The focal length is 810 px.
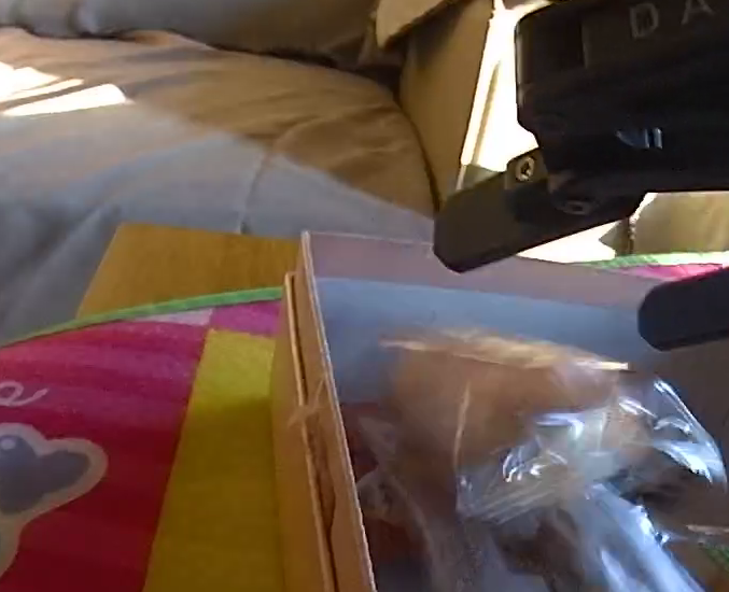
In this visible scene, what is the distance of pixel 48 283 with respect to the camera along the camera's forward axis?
2.246ft

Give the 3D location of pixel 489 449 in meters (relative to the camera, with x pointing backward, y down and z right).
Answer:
(-0.203, 0.039, 0.032)

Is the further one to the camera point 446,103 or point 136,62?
point 136,62

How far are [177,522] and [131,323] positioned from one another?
11.6 centimetres

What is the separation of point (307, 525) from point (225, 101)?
0.776 meters

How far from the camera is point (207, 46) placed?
43.42 inches

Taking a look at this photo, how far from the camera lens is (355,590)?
0.422ft

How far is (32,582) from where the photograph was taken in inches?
7.49

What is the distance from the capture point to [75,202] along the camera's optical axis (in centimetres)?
66.7

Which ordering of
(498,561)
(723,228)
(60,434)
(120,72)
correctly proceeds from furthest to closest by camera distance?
(120,72) → (723,228) → (60,434) → (498,561)

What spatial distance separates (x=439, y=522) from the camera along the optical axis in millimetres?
194

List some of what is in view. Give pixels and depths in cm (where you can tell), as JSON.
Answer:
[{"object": "cardboard box", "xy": [345, 517]}, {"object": "bright play mat", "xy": [0, 517], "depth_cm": 20.7}]

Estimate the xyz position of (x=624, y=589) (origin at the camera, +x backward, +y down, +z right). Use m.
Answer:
(-0.172, 0.066, 0.061)

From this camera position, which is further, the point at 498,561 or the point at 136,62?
the point at 136,62

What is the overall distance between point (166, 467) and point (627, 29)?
191 mm

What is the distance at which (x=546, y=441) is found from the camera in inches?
7.94

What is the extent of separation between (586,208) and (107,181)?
0.613 meters

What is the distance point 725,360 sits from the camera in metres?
0.289
